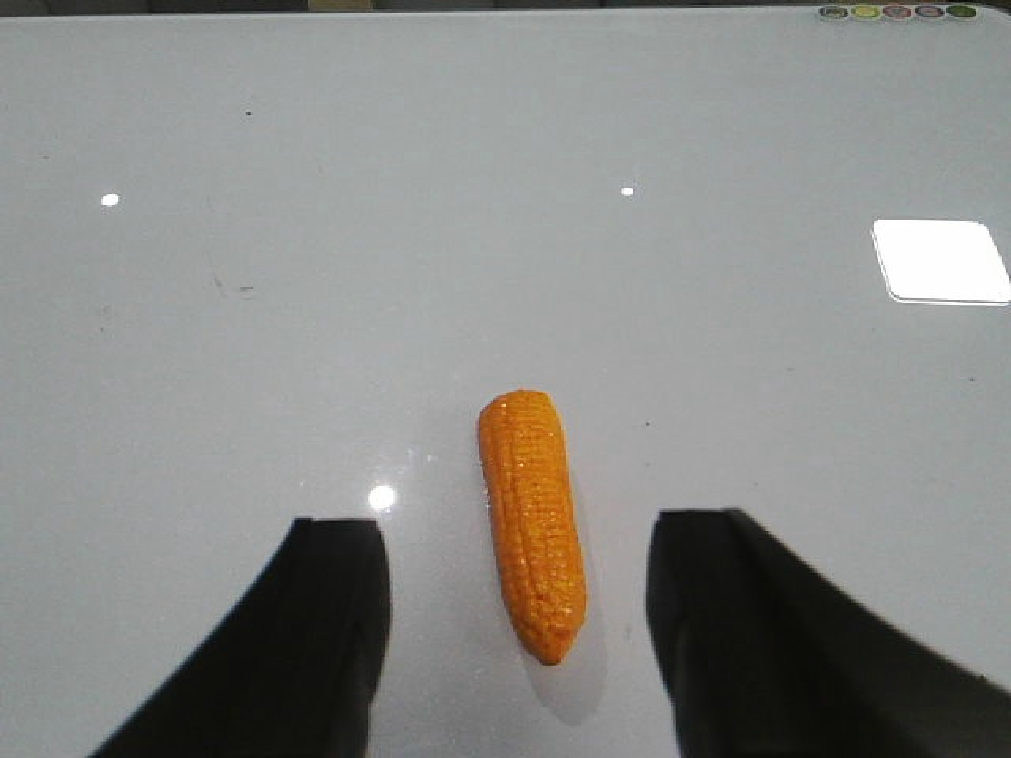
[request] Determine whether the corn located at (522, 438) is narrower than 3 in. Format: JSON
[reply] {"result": true}
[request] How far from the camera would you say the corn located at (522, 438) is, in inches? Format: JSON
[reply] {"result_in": 14.9}
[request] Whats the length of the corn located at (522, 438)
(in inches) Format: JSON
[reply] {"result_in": 5.1}
